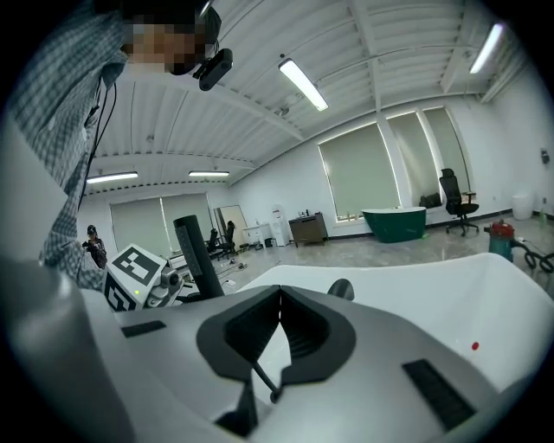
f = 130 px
Depth estimate for the point at (198, 174), please. Answer in a sentence. -> The distance from the camera to the point at (198, 174) is 10.1 feet.
What's the camera depth reading for the point at (262, 226)? Answer in a sentence. -> The camera is separated from the point at (262, 226) by 14.8 feet.
For this image, determine the depth of the point at (275, 167). Answer in a sentence. -> The z-distance from the camera to the point at (275, 167) is 13.4 feet.
